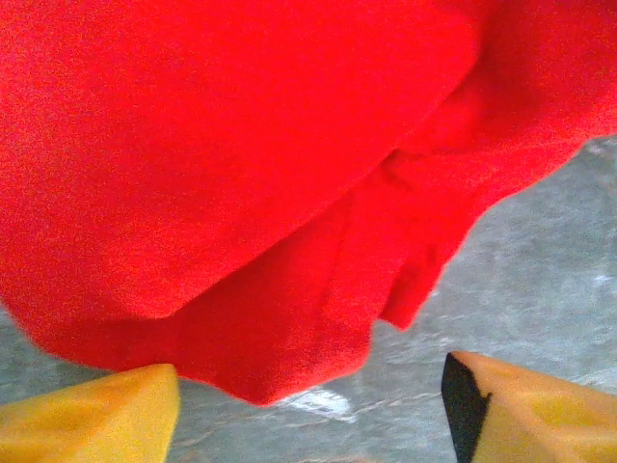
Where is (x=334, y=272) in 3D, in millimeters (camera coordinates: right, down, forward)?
(8, 10, 99)

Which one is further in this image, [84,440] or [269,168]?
[269,168]

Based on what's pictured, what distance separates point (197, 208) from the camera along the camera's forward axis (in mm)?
85

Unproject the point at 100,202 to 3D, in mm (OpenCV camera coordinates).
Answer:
(-44, -7, 81)

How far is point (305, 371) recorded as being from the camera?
3.91 inches

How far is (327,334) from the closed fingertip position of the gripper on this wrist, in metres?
0.011

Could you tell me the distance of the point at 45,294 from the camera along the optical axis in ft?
0.269

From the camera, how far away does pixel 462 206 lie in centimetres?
10.8

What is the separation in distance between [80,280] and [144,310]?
15mm

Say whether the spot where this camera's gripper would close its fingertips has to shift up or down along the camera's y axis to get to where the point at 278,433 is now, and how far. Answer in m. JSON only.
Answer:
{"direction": "down", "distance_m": 0.025}

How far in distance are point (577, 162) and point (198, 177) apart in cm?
12.8

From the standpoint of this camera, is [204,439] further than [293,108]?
Yes

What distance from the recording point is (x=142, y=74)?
0.079m

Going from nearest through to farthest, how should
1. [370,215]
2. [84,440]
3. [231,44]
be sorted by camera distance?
[84,440], [231,44], [370,215]

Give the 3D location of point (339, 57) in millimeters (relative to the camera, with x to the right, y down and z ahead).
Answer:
(8, -39, 84)

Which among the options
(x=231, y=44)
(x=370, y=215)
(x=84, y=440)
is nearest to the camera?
(x=84, y=440)

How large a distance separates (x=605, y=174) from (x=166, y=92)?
5.84 inches

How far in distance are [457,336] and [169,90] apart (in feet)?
0.370

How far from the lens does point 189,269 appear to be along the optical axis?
0.287 feet

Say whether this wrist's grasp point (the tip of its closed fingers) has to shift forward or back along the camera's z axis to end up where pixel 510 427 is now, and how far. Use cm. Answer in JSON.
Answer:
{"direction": "back", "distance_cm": 3.0}

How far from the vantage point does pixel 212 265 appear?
0.292 ft

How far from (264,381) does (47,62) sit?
0.086 metres

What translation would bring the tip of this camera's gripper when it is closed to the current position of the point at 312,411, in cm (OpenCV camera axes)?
(0.2, 1.9, 2.1)

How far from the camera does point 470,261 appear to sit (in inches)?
4.85

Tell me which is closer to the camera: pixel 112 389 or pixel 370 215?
pixel 112 389

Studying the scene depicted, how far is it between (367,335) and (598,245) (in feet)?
0.329

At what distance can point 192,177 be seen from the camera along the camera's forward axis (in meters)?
0.084
